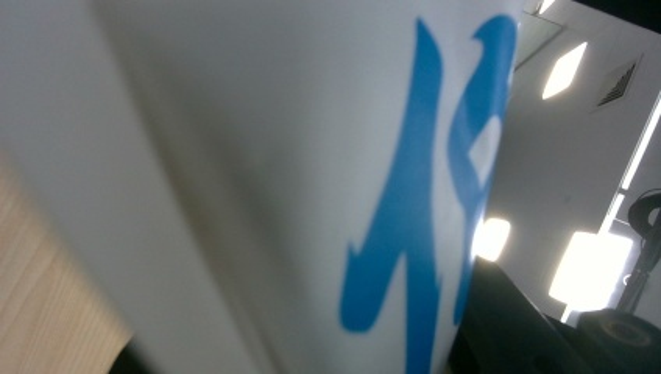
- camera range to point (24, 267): 0.15 m
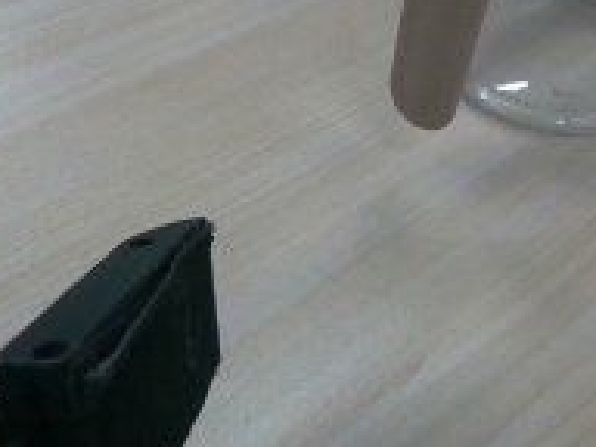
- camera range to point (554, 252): 0.16 m
